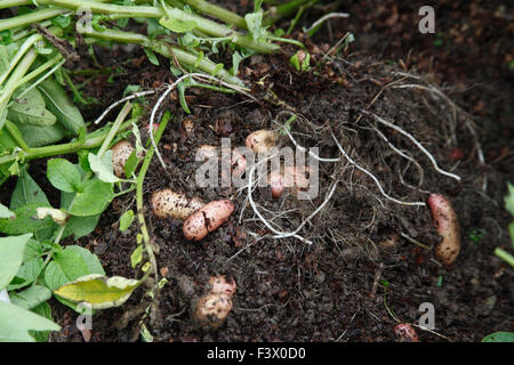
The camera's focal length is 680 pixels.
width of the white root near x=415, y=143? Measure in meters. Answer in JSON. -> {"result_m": 0.004}
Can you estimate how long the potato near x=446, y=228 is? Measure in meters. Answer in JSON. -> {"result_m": 0.072}
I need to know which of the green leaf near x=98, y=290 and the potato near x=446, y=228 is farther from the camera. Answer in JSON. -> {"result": "potato"}
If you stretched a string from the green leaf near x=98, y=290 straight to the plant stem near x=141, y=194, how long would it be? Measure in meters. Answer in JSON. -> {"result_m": 0.098}
